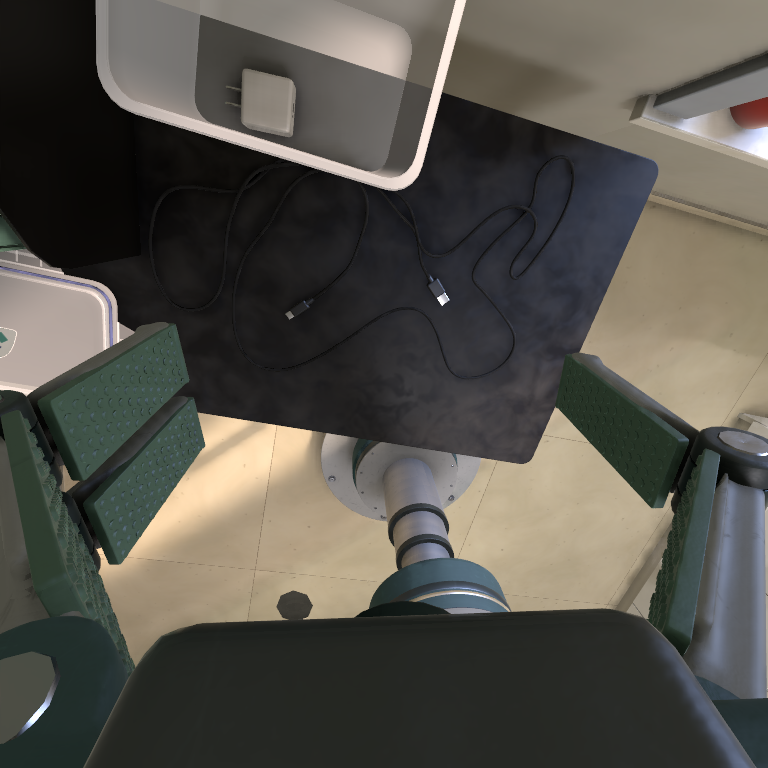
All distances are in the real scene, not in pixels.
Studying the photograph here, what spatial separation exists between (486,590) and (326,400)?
19.79 inches

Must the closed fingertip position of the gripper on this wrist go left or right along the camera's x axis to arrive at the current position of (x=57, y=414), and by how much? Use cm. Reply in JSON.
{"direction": "left", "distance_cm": 8.2}

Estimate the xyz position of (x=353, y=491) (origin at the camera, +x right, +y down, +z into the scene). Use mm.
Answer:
(-108, 381, 1389)

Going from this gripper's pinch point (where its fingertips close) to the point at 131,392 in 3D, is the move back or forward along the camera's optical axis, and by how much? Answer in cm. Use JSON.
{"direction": "back", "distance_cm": 4.4}

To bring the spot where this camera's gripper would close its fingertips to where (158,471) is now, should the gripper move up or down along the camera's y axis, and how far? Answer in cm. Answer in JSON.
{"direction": "down", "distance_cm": 3.3}

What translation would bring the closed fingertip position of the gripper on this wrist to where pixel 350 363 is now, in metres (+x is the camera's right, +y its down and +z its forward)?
(-0.040, -0.027, 0.328)

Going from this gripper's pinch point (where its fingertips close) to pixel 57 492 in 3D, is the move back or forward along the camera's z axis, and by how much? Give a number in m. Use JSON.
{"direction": "back", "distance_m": 0.086}

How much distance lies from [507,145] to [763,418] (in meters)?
1.676

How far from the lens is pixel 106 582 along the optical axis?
1.519 meters

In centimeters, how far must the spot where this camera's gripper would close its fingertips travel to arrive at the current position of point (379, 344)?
32.5

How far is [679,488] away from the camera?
119mm

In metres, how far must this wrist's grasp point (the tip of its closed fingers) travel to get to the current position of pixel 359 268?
0.314

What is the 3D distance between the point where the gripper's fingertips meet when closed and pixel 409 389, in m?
0.351

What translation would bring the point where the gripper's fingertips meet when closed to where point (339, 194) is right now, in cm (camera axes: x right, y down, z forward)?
(-4.6, -20.6, 25.0)

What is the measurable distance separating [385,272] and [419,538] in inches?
27.03

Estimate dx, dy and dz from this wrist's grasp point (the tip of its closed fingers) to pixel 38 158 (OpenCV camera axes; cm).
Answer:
(-24.0, -15.8, 9.9)

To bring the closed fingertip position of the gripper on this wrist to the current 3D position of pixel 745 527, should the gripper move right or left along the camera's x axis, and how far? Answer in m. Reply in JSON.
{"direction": "right", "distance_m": 0.085}

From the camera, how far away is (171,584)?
5.089 feet

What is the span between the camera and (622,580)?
176.5 cm

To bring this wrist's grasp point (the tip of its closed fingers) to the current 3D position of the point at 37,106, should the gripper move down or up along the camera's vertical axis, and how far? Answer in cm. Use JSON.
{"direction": "up", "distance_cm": 19.0}
